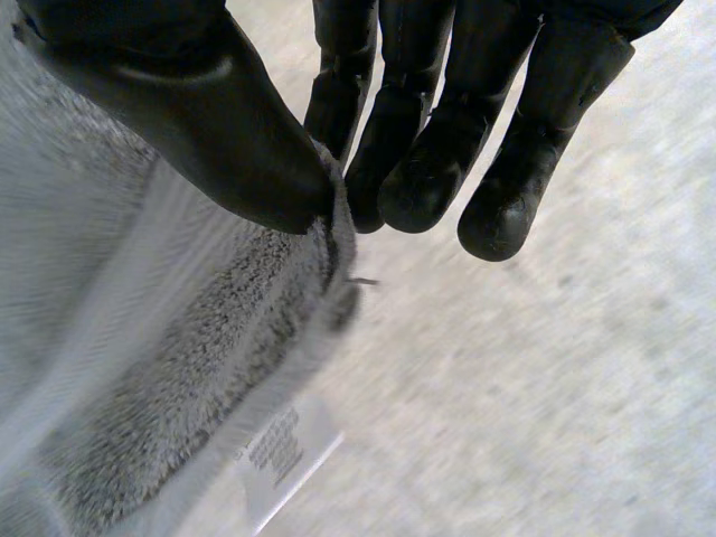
Report the depth value at the white label @ (285, 453).
~51.4 centimeters
From the camera's point of view, is the point at (577, 279) more than 28 centimeters away? (Y/N)
Y
Camera distance of the point at (496, 392)?
~50.4 centimeters
